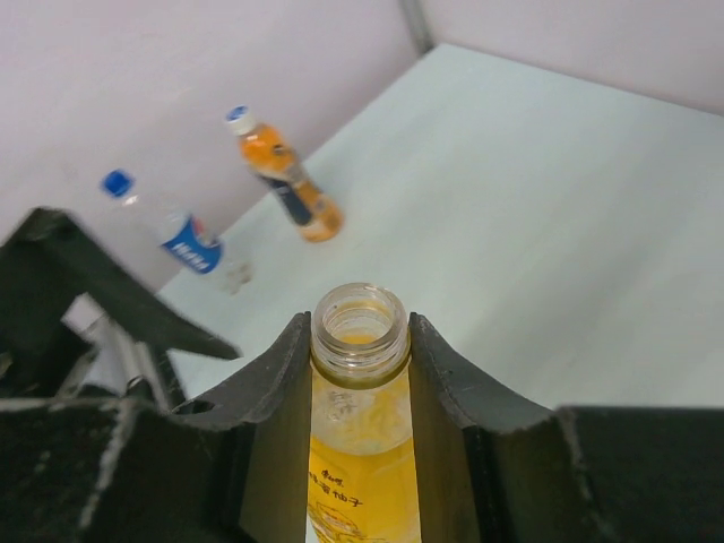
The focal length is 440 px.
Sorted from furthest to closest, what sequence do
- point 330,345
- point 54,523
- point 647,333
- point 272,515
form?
point 647,333
point 330,345
point 272,515
point 54,523

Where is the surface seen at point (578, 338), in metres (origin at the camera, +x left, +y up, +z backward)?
(-0.208, -0.063, -0.432)

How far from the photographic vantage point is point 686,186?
1.543 ft

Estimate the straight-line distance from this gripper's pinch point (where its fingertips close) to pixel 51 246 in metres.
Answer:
0.17

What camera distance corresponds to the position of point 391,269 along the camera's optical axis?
1.883 ft

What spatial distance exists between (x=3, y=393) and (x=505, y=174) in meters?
0.55

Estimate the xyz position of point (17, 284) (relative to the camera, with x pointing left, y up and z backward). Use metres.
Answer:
(0.169, -0.005, -0.212)

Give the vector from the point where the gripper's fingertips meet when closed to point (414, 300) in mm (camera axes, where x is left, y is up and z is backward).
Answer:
(-58, -15, -385)

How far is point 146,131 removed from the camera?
672mm

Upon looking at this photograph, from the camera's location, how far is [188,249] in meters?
0.58

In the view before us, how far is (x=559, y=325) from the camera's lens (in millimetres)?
447

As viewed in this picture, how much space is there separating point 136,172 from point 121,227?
0.10 meters

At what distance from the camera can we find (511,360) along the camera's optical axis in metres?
0.45

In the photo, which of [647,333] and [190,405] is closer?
[190,405]

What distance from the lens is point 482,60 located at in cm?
73.3

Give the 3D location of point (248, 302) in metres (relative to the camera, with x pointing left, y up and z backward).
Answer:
(0.174, -0.042, -0.650)

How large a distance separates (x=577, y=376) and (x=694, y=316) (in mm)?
117

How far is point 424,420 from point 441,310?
41.3 cm

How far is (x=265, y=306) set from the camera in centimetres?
63.2

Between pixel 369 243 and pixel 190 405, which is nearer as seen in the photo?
pixel 190 405

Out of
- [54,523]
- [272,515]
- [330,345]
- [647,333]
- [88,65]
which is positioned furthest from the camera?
[88,65]

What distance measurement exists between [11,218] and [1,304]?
55.4 centimetres

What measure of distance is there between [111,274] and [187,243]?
35.4 centimetres

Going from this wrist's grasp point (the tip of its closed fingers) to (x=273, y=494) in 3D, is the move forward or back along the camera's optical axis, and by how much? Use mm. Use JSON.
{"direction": "back", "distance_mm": 74}

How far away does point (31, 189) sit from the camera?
627 mm

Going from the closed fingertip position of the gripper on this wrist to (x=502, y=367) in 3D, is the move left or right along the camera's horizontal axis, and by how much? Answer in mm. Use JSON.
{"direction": "right", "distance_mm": 139}
